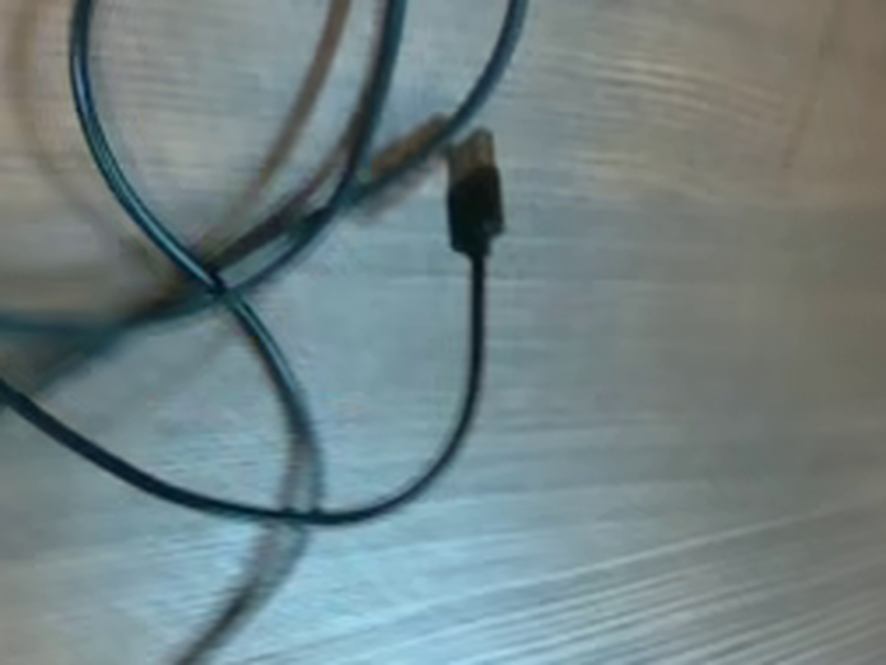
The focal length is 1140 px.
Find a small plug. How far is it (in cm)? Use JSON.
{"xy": [471, 183], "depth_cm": 27.1}
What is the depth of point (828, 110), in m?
0.356
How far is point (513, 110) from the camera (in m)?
0.280
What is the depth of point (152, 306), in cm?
24.0
